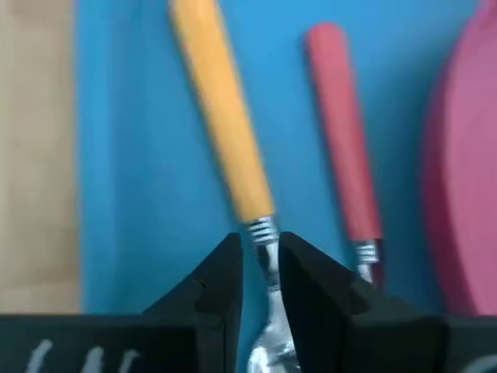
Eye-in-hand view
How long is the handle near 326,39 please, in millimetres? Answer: Around 93 mm.
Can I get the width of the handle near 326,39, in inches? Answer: Around 0.6 in.
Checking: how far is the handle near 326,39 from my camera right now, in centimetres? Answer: Around 14.3 cm.
